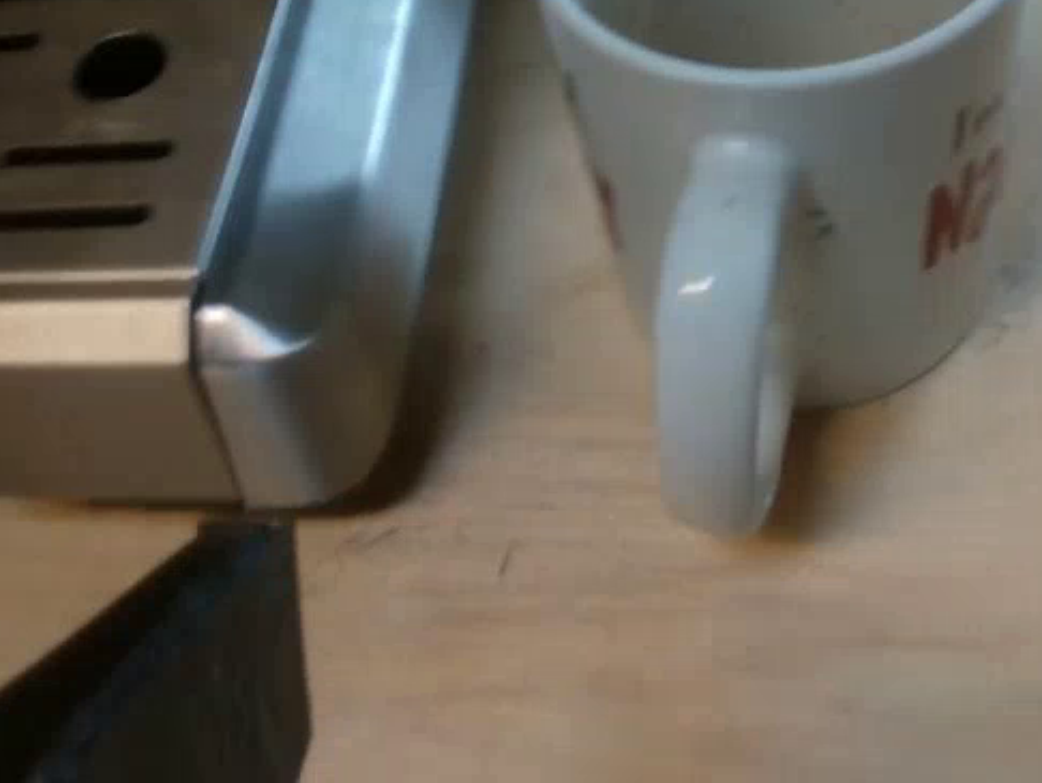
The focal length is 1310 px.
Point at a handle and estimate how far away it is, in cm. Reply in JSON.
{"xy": [721, 322], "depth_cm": 18.5}
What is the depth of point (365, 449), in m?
0.247
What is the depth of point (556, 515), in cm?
25.8
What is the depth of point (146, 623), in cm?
9.0
